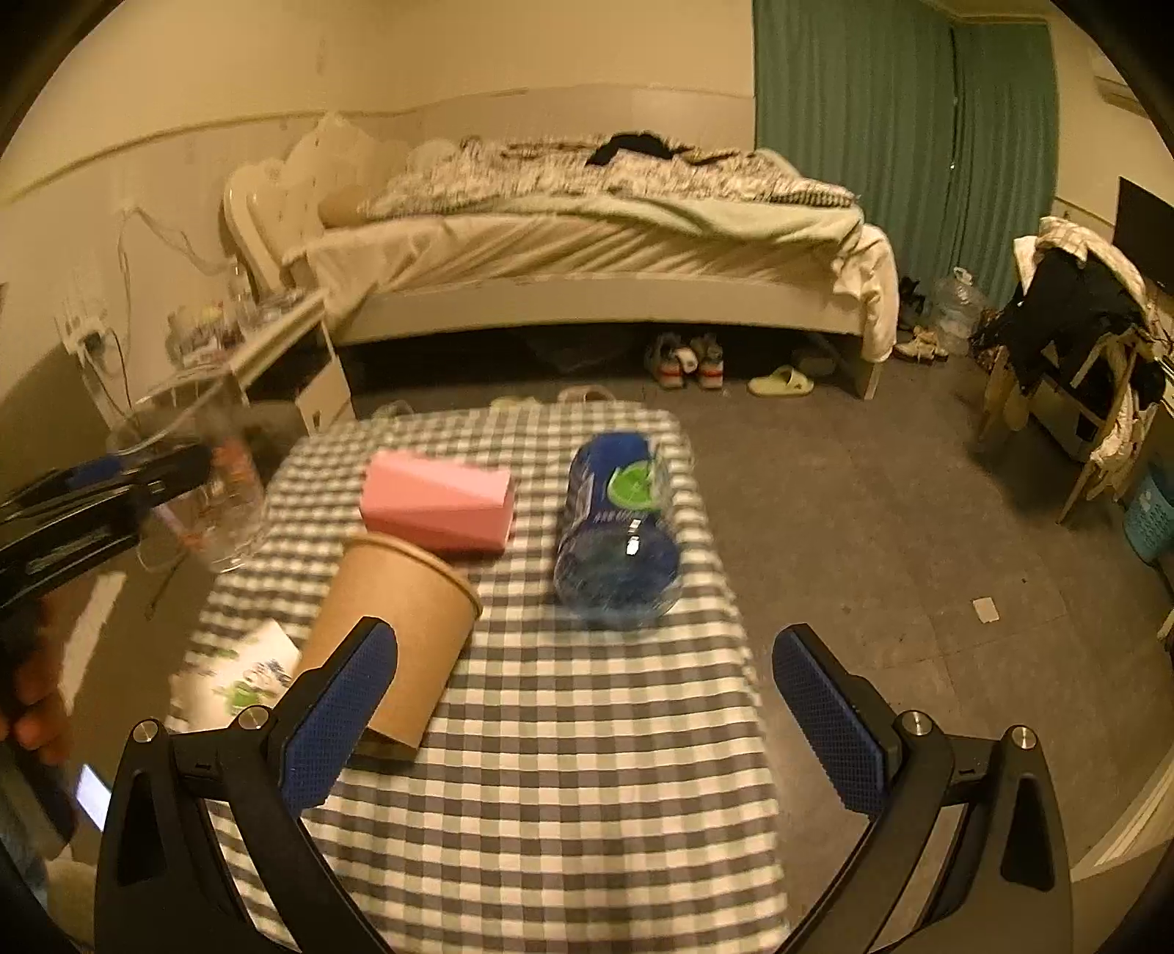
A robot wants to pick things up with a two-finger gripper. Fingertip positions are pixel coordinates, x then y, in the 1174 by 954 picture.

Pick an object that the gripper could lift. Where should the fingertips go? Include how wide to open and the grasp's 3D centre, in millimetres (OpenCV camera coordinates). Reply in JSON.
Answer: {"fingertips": [[547, 517], [688, 522]], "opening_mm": 88, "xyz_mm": [18, 16, 280]}

